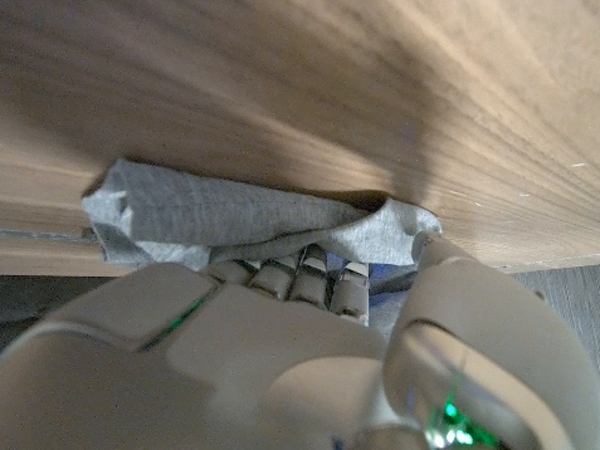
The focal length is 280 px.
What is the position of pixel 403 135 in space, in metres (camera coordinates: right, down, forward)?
(0.037, -0.029, 0.096)

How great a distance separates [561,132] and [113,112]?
0.493 feet

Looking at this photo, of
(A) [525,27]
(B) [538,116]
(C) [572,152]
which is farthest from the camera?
(C) [572,152]

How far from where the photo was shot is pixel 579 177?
0.435 ft

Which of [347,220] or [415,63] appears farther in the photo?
[347,220]

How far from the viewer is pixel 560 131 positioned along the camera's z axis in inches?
3.72

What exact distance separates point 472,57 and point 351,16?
0.109 feet

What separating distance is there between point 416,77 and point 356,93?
0.016 metres

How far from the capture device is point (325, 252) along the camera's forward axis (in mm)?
129

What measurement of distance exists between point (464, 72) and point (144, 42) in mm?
77

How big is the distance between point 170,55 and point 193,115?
0.019 m

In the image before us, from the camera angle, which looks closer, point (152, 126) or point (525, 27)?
point (525, 27)

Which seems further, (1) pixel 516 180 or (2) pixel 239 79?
(1) pixel 516 180

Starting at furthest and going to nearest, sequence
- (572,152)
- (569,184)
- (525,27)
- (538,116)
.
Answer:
(569,184) → (572,152) → (538,116) → (525,27)

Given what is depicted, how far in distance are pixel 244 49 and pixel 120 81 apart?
0.033 metres

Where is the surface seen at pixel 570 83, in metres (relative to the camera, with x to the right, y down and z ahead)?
(0.079, -0.038, 0.074)

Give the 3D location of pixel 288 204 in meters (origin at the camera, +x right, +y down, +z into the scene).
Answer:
(-0.004, -0.008, 0.115)

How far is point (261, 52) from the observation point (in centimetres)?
6.6

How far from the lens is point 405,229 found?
0.135 metres

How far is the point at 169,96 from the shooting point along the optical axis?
7.9cm

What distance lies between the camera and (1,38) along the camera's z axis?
6.5 centimetres

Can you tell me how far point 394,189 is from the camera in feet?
0.438

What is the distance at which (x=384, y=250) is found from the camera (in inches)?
5.33
